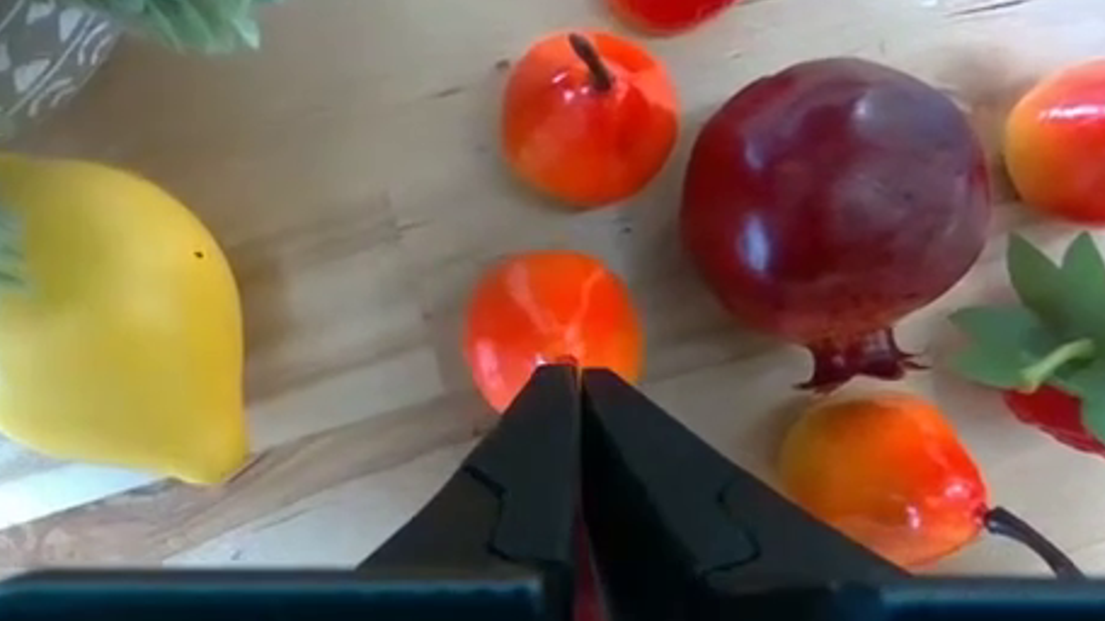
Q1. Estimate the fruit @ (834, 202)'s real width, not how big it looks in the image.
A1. Just about 1.8 inches.

